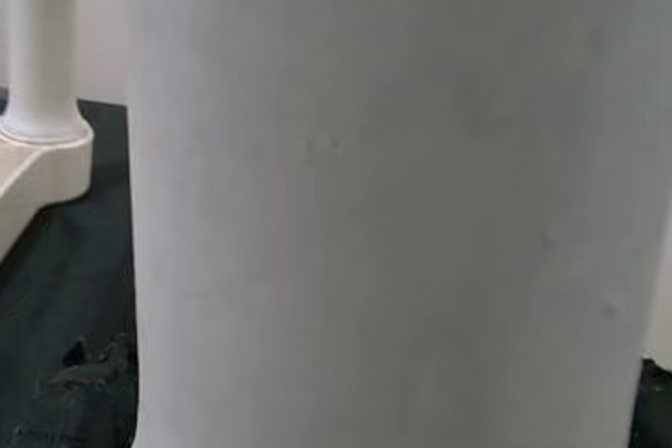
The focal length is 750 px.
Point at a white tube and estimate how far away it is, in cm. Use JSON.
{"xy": [415, 58], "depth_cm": 4.8}
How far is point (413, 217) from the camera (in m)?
0.051
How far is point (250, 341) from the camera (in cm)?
5.4
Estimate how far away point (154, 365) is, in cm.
6.0
